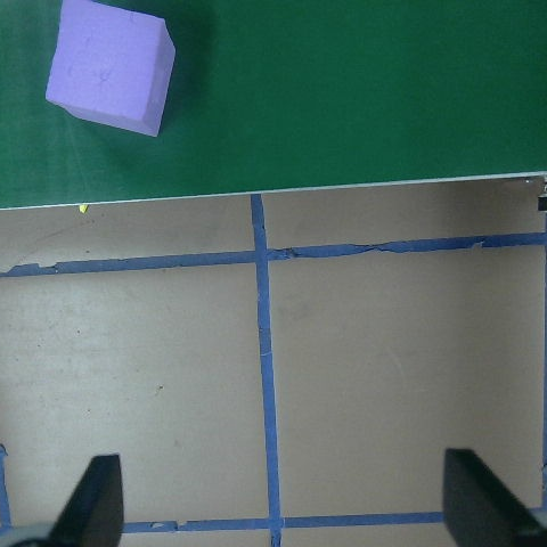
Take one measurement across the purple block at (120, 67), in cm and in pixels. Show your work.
Actual size: about 7.2 cm
Endpoints: (54, 53), (170, 78)
Size in the image = sqrt((170 - 54)^2 + (78 - 53)^2) = 119 px
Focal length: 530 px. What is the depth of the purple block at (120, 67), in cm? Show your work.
Depth = focal length * actual size / size in the image = 530 * 7.2 / 119 = 32.1 cm
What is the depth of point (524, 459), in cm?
46.0
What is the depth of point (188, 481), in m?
0.475
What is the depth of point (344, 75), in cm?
35.6
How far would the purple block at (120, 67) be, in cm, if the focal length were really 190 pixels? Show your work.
Depth = focal length * actual size / size in the image = 190 * 7.2 / 119 = 11.5 cm
